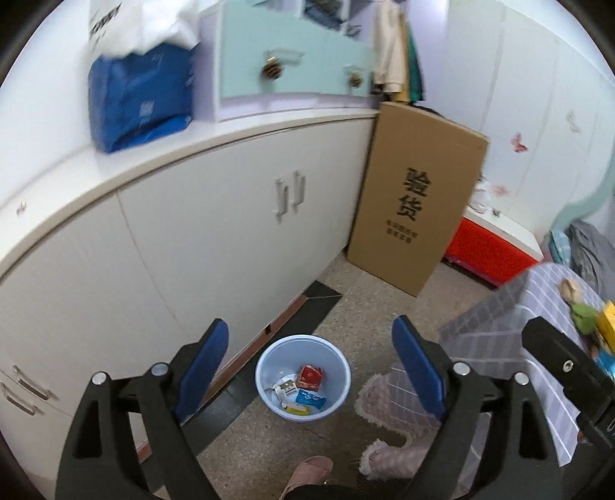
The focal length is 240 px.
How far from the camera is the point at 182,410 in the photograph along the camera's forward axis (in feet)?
0.188

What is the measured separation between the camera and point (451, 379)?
66 millimetres

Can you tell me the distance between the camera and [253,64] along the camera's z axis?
0.395m

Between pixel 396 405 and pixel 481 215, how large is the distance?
3.903 ft

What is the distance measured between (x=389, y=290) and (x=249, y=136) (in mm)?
1003

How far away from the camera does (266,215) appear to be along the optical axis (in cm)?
56.7

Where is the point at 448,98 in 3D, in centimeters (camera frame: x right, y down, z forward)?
(86.0, -97.8, 102.5)

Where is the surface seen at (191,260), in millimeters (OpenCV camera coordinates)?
(-228, 7, 421)

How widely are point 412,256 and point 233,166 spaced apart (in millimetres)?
903

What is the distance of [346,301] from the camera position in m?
1.090

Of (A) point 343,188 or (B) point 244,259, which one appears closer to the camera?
(B) point 244,259

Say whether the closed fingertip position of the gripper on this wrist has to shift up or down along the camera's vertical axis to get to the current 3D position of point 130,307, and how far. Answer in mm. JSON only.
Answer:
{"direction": "down", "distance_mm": 54}

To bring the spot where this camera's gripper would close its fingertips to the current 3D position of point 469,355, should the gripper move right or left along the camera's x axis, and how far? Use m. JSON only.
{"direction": "right", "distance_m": 0.229}

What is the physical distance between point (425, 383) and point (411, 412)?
1.339 ft

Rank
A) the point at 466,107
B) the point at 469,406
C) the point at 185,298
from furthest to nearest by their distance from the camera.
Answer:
the point at 466,107
the point at 185,298
the point at 469,406

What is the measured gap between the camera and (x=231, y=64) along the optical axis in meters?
0.359

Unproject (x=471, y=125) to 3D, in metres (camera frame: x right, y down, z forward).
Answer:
(1.008, -0.820, 1.042)

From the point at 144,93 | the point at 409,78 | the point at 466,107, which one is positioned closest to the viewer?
the point at 144,93

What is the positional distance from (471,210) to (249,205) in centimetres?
123.5

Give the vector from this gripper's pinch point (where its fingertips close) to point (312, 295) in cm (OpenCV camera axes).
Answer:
(1.6, 14.6, 96.8)

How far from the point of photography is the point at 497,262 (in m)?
1.067

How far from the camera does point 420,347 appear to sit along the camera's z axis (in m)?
0.083

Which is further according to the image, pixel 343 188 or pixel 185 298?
pixel 343 188

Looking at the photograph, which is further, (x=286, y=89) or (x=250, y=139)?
(x=286, y=89)

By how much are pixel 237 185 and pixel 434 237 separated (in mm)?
840

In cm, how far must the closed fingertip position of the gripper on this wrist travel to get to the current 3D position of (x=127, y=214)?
30.9

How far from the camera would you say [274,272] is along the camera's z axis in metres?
0.731
